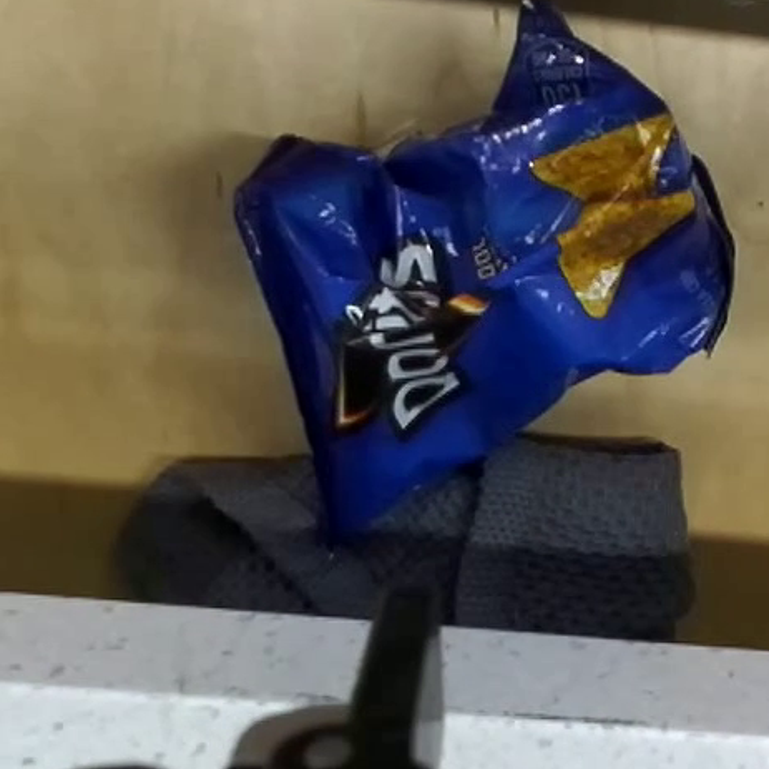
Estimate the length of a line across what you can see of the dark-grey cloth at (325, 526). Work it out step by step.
Real span: about 16.7 cm
Endpoints: (130, 517), (686, 543)
Span in the image = sqrt((686 - 130)^2 + (543 - 517)^2) = 557 px
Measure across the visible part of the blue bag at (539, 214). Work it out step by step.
Real span: about 11.5 cm
Endpoints: (285, 349), (681, 140)
Span in the image = sqrt((681 - 285)^2 + (349 - 140)^2) = 448 px
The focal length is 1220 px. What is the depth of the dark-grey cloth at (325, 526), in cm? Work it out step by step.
Distance from the camera = focal length * real span / span in the image = 1220 * 16.7 / 557 = 36.6 cm
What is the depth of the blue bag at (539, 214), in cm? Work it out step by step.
Distance from the camera = focal length * real span / span in the image = 1220 * 11.5 / 448 = 31.3 cm
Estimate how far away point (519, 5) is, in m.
0.34
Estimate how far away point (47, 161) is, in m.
0.35
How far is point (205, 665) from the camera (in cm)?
24.7
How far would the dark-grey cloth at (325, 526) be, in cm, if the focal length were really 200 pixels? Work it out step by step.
Distance from the camera = focal length * real span / span in the image = 200 * 16.7 / 557 = 6.0 cm
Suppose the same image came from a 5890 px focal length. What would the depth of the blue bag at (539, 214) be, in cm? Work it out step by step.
Distance from the camera = focal length * real span / span in the image = 5890 * 11.5 / 448 = 151.2 cm
